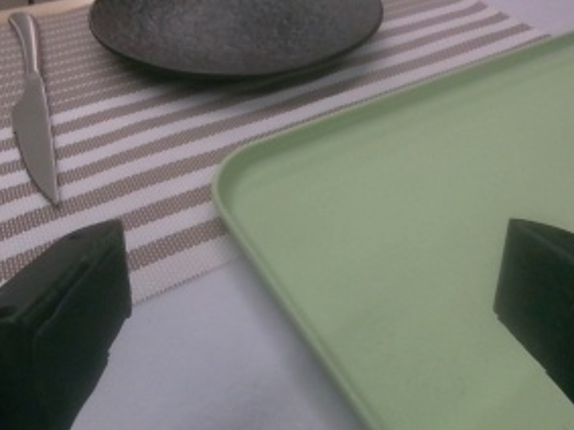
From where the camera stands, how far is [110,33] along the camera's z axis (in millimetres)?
284

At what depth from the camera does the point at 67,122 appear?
25.0cm

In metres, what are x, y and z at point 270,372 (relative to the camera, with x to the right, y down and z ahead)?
(-0.006, 0.056, 0.158)

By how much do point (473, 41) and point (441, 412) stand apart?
0.281 m

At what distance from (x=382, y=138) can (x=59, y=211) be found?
0.556 ft

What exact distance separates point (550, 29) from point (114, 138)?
1.117 feet

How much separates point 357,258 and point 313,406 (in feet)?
0.213

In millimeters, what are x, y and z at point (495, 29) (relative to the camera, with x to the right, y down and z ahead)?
(162, -145, 347)

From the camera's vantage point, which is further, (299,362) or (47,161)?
(47,161)

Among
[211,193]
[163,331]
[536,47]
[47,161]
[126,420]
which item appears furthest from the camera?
[536,47]

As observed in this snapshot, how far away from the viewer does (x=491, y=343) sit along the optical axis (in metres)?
0.167

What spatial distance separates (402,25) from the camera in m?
0.344

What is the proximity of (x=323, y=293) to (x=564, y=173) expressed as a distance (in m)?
0.149

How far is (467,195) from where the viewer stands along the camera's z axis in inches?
8.56

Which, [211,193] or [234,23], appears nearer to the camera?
[211,193]

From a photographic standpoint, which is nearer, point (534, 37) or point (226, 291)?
point (226, 291)

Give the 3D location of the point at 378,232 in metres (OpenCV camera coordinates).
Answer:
(0.041, 0.008, 0.200)

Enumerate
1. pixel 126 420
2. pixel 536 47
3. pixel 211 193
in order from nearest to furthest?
pixel 126 420 < pixel 211 193 < pixel 536 47

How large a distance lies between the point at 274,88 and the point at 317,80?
0.096ft

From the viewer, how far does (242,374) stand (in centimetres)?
15.7

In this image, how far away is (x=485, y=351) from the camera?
16.5 cm

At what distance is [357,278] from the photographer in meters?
0.184

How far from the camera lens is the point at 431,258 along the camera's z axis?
192 millimetres
